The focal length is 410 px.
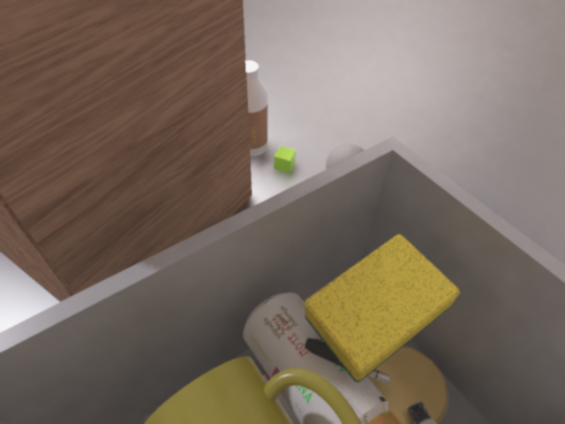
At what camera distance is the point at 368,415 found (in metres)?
0.300

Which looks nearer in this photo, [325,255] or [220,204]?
[325,255]

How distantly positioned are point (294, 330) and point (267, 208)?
0.108 meters

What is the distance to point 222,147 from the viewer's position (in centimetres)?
49.8

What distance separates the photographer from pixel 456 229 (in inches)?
13.45

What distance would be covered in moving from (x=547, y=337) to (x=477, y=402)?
0.492ft

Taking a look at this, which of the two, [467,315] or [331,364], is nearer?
[331,364]

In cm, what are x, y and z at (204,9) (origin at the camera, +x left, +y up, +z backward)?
(7.0, 18.2, -37.2)

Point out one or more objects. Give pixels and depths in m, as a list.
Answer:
- cube [284, 159]: 0.638 m
- sponge [379, 306]: 0.303 m

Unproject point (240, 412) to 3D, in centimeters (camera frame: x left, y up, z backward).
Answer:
(2.3, -11.1, -22.9)

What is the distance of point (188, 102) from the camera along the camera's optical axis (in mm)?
410

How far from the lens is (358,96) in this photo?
0.798 meters

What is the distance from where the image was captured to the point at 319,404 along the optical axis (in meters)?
0.309

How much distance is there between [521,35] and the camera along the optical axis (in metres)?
0.974

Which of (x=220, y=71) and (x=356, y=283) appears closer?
(x=356, y=283)

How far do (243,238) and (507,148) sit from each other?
0.585 metres

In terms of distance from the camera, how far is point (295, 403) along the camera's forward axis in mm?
324

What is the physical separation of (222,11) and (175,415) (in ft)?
1.127
